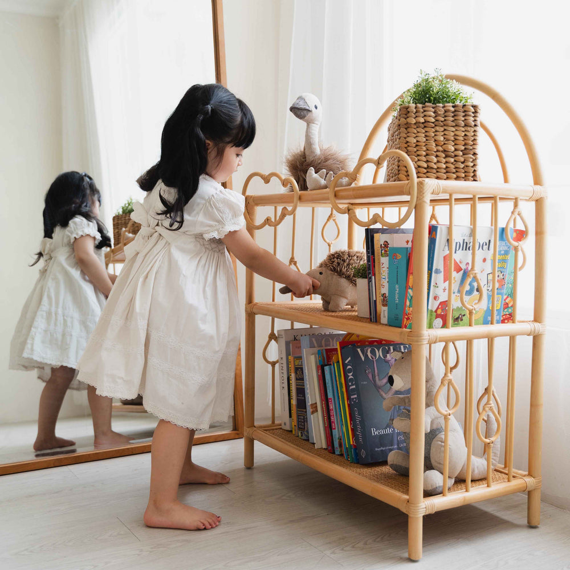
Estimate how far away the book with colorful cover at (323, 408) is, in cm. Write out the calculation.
Endpoints: (317, 359), (331, 453)
True size ≈ 22.0 cm
Size in pixels = sqrt((331 - 317)^2 + (453 - 359)^2) = 95 px
Focal length ≈ 640 px
Depth = focal length * true size / size in pixels = 640 * 22.0 / 95 = 148.2 cm
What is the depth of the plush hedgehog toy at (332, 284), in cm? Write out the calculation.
Endpoints: (337, 250), (337, 311)
True size ≈ 14.0 cm
Size in pixels = 311 - 250 = 61 px
Depth = focal length * true size / size in pixels = 640 * 14.0 / 61 = 146.9 cm
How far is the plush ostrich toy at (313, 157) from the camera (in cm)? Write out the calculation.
Endpoints: (289, 108), (329, 185)
True size ≈ 20.6 cm
Size in pixels = sqrt((329 - 289)^2 + (185 - 108)^2) = 87 px
Depth = focal length * true size / size in pixels = 640 * 20.6 / 87 = 151.5 cm
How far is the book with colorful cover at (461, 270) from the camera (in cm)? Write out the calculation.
Endpoints: (461, 225), (458, 326)
True size ≈ 18.9 cm
Size in pixels = sqrt((461 - 458)^2 + (326 - 225)^2) = 101 px
Depth = focal length * true size / size in pixels = 640 * 18.9 / 101 = 119.8 cm
